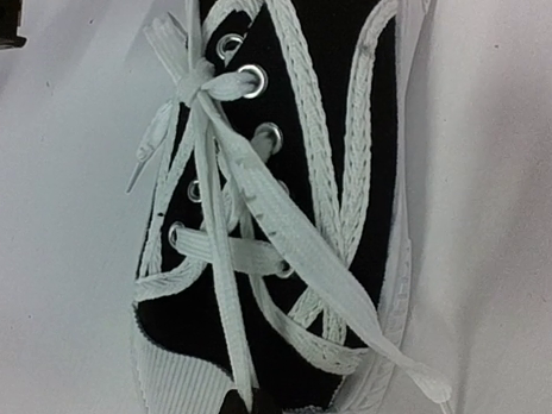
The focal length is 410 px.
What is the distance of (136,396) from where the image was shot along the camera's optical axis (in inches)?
6.75

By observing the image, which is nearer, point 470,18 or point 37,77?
point 470,18

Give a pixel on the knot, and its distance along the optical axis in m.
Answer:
(201, 82), 0.100 m

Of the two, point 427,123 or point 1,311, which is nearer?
point 427,123

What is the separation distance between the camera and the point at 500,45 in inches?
5.04

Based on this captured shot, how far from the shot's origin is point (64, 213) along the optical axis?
0.228 m

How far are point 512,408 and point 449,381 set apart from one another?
0.076 ft

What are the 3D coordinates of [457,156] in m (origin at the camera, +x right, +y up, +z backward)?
(0.062, 0.017, -0.129)

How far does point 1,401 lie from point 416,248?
0.983ft

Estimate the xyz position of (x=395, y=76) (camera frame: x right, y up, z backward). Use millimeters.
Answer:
(31, 33, -98)

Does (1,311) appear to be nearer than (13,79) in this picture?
Yes

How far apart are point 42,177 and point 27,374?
135 mm

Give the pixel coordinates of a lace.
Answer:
(221,224)

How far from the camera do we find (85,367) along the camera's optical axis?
192 mm

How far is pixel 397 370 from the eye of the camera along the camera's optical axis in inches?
4.86

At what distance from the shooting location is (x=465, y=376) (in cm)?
11.2

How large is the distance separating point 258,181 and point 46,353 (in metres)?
0.204

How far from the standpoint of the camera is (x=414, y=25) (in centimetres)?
13.5

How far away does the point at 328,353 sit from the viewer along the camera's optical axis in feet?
0.307
